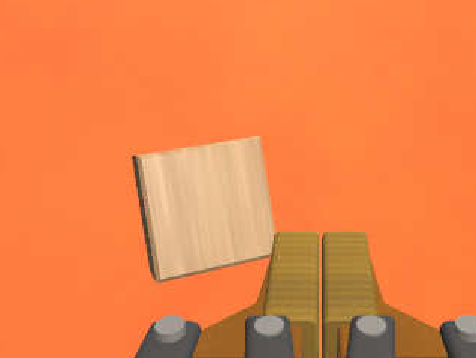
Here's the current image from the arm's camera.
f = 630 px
The TCP must translate sideways to align with the spot at (x=6, y=222), by three inches to the left.
Relative to my fingers, the block is on my left.
In this camera frame, the fingers aim at the spot at (x=403, y=90) once they move up.
For the fingers to line up with the spot at (x=403, y=90), the hand should shift one inch to the right.
